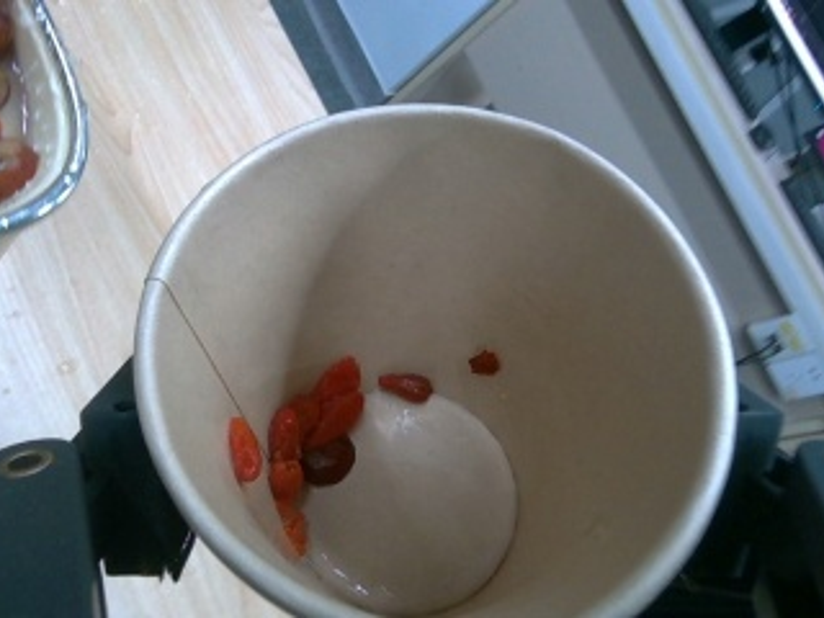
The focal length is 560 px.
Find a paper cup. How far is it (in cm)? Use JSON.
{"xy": [454, 348], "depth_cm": 13.4}
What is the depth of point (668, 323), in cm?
7.7
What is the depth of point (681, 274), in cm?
7.5
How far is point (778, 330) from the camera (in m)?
1.18
